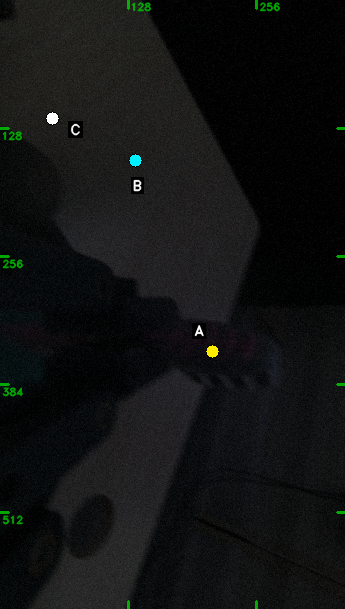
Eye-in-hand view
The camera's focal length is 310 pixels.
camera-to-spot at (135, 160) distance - 384 mm
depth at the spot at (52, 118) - 303 mm
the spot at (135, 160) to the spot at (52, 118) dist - 108 mm
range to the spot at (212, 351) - 82 mm
